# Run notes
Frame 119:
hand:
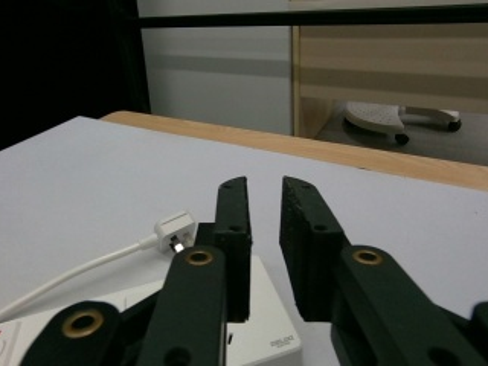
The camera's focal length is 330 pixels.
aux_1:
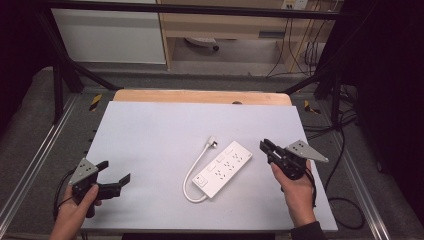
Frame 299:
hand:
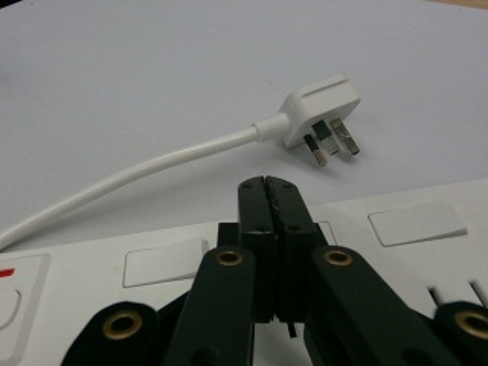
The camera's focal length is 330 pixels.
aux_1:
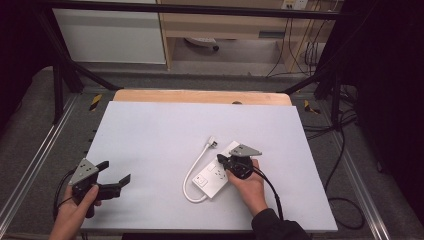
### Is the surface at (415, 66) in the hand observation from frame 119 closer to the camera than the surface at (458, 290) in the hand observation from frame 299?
No

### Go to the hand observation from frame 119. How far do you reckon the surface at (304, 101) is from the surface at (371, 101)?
About 30 cm

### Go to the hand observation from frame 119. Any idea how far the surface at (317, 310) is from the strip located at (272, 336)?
About 14 cm

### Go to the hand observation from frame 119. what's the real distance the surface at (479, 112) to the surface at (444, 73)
About 20 cm

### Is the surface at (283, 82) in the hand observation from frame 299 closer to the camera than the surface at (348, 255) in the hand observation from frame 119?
No

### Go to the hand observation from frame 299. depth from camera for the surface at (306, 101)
About 15 cm

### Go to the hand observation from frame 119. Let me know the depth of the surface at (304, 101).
About 156 cm

